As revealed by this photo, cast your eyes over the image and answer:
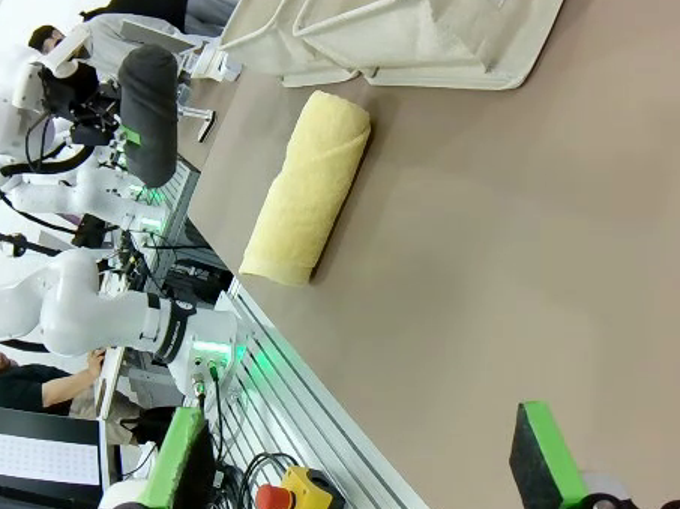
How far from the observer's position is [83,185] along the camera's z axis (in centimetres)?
205.4

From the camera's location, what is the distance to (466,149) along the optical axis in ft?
1.513

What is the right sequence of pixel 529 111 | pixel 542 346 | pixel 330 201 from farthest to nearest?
pixel 330 201 > pixel 529 111 > pixel 542 346

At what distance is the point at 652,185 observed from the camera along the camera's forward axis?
0.298 metres

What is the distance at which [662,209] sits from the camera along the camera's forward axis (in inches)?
11.32

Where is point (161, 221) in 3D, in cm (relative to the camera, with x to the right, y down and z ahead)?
(-70.9, -13.4, 208.3)

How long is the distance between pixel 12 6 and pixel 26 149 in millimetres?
4614

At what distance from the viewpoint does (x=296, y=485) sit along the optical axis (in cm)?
67.6

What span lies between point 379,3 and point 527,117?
0.148m

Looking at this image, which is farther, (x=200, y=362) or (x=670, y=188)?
(x=200, y=362)

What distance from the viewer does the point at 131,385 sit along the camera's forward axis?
2.236 m

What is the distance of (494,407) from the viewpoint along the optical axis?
351mm

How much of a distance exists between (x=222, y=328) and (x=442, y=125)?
2.360ft

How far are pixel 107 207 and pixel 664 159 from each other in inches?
85.60

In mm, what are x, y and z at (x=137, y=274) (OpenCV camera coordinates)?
(-852, 76, 2181)

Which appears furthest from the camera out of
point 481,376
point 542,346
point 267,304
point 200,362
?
point 200,362

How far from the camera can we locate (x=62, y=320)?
2.877 feet

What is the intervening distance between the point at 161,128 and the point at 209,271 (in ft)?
6.057

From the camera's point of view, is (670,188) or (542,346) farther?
(542,346)

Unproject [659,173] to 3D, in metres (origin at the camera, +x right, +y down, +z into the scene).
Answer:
(0.198, -0.052, 0.296)

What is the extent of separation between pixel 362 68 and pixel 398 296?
268 mm

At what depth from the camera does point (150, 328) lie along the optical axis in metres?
0.997

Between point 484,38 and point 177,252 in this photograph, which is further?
point 177,252
